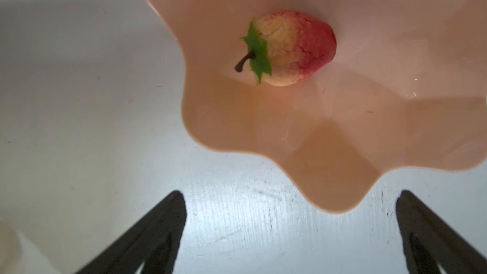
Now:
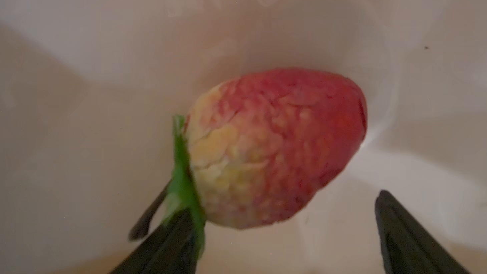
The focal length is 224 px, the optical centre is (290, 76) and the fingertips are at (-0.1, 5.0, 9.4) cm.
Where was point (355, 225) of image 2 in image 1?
[352, 96]
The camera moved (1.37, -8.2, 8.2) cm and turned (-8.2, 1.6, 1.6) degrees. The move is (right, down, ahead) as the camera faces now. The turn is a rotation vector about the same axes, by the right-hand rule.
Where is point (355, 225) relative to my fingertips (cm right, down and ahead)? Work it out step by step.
Same point in image 1: (352, 96)
Lens distortion: small
Corrected for the turn = (352, 96) rotated by (8.2, -1.6, -1.6) degrees = (345, 62)
Disparity in y = 62 - 225 = -163 px
Pixels from centre = 62 - 76 = -14 px
Depth = (focal length × move down - pixels from centre × move ahead) / disparity = (224 × (-8.2) - (-14) × 8.2) / (-163) = (-1836.8 - (-114.8)) / (-163) = -1722 / (-163) = 10.6 cm
Right of the camera ≈ 3.0 cm
Down from the camera ≈ 6.6 cm
From the fingertips = (right, down, depth) - fingertips = (3.0, 6.6, 10.6) - (-0.1, 5.0, 9.4) = (3.1, 1.6, 1.2) cm
Between the fingers? no
